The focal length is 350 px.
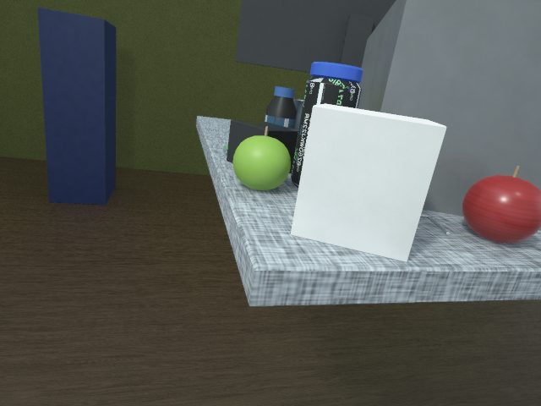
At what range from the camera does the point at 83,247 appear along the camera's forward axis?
2.04 m

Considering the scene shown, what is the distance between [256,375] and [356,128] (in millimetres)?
1302

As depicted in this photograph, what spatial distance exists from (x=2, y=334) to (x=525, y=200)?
5.552 ft

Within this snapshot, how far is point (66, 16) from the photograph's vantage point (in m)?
2.22

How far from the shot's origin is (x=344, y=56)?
2.682ft

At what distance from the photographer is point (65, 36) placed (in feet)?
7.39

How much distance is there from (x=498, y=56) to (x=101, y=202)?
9.048ft

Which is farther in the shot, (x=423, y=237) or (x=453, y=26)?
(x=453, y=26)

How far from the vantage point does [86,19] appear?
224.6 cm

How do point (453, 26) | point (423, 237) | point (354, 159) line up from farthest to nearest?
point (453, 26) → point (423, 237) → point (354, 159)

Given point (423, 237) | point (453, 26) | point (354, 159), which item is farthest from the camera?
point (453, 26)

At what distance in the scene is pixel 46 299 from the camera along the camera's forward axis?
1.57 metres

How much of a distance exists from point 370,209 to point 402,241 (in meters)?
0.03

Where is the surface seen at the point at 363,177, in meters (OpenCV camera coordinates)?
(0.066, -0.018, 0.248)

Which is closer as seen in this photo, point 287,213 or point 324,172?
point 324,172

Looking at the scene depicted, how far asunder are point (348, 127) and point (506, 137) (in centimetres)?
22.6

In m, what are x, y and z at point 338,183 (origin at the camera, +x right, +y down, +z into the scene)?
(0.049, -0.014, 0.254)

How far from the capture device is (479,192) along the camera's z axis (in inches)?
12.50

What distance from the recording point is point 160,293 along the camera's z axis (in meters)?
1.73

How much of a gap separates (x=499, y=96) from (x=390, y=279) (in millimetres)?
240

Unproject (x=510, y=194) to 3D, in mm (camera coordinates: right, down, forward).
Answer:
(204, -8, 300)

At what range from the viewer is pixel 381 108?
374mm
